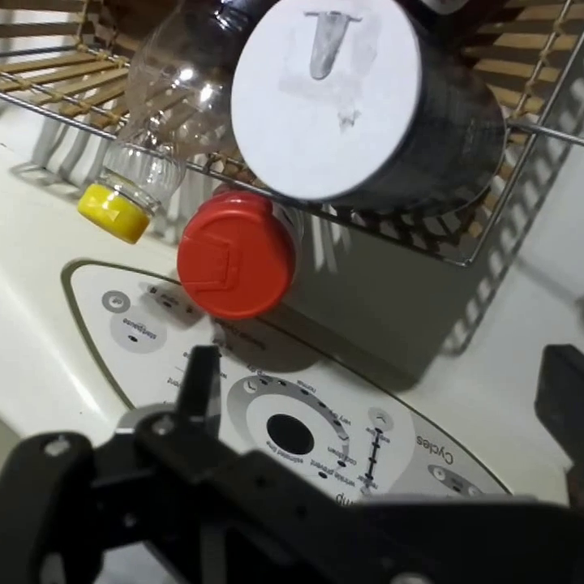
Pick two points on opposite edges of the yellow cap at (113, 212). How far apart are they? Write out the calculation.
Physical span ≈ 3.4 cm
Edges: (84, 194), (143, 232)
Span in pixels = √((143 − 84)² + (232 − 194)²) = 70 px
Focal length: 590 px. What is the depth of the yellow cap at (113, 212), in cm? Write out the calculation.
Distance from the camera = focal length × physical span ÷ span in pixels = 590 × 3.4 ÷ 70 = 28.7 cm
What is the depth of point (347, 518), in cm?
8.3
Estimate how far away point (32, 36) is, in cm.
37.6
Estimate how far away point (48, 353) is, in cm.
35.3
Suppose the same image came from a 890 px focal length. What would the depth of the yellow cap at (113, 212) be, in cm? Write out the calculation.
Distance from the camera = focal length × physical span ÷ span in pixels = 890 × 3.4 ÷ 70 = 43.2 cm
